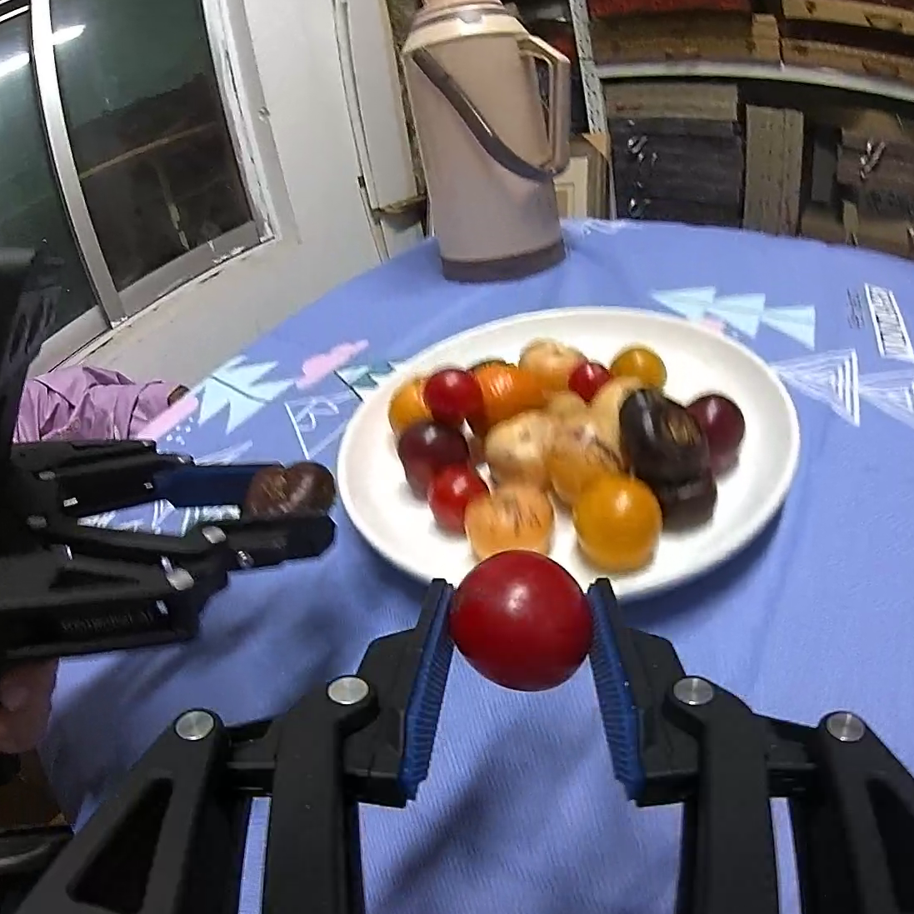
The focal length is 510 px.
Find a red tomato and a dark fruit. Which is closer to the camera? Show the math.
Red tomato: at (521, 630), depth: about 10.2 cm
Dark fruit: at (287, 489), depth: about 18.1 cm
Depths: 10.2 < 18.1
Answer: red tomato
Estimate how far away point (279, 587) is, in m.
0.25
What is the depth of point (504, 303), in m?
0.51
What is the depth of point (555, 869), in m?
0.14
